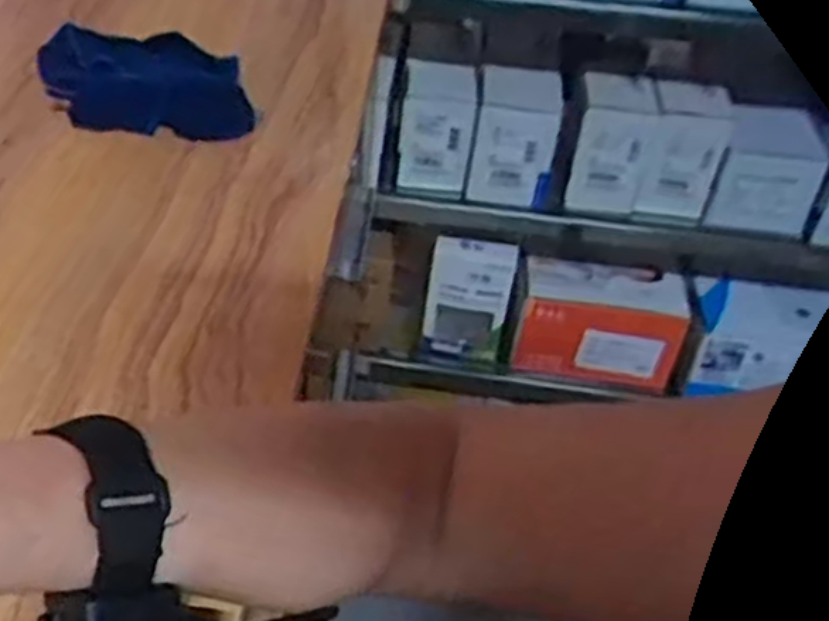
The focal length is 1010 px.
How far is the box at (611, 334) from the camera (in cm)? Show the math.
Endpoints: (518, 311), (686, 338)
True size ≈ 18.1 cm
Size in pixels = √((686 − 518)² + (338 − 311)²) = 170 px
Depth = focal length × true size / size in pixels = 1010 × 18.1 / 170 = 107.5 cm
